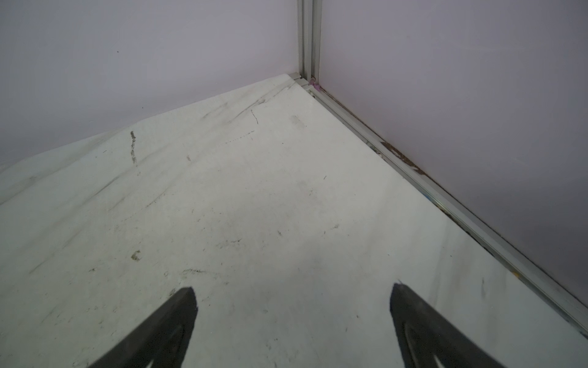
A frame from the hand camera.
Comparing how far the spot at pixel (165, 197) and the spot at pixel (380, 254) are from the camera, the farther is the spot at pixel (165, 197).
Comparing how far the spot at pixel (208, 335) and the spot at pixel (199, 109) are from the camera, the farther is the spot at pixel (199, 109).
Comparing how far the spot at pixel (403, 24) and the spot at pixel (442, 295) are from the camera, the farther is the spot at pixel (403, 24).
